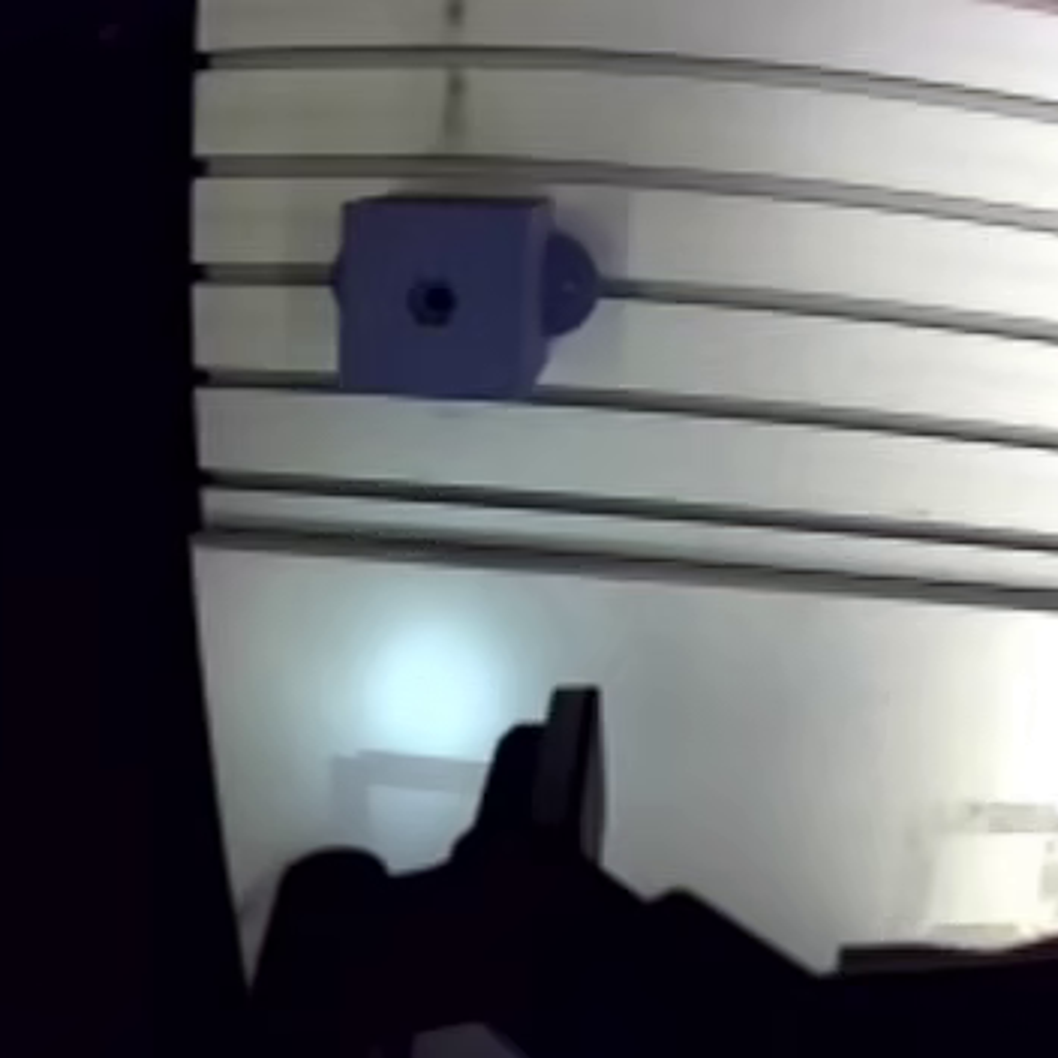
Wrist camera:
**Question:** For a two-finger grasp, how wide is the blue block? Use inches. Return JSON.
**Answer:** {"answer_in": 3}

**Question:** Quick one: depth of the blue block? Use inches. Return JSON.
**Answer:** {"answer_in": 17}

